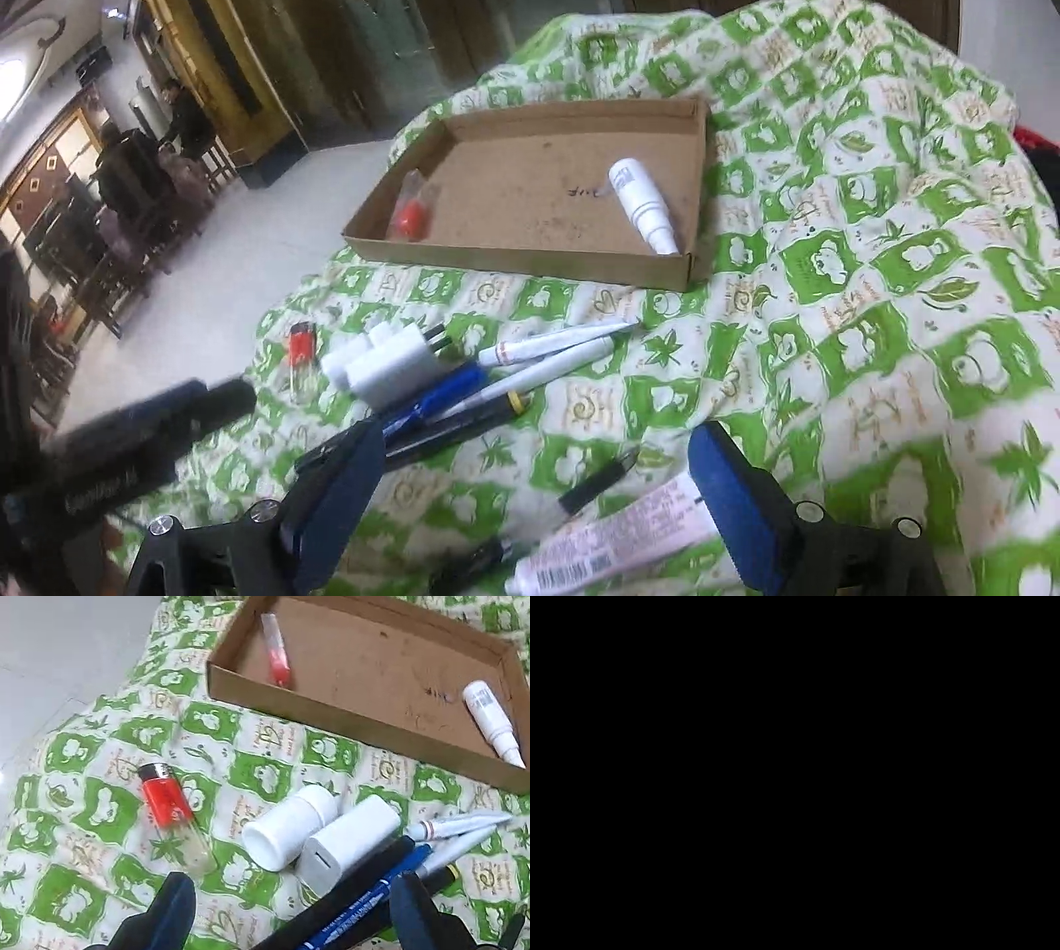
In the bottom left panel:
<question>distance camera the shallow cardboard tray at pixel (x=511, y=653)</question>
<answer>About 38.6 cm</answer>
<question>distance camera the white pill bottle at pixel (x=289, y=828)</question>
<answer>About 21.6 cm</answer>
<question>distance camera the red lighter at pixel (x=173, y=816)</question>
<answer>About 22.4 cm</answer>
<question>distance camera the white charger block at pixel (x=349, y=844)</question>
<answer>About 20.9 cm</answer>
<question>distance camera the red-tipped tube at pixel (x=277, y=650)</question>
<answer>About 31.4 cm</answer>
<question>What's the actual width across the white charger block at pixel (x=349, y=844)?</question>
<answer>About 2.6 cm</answer>
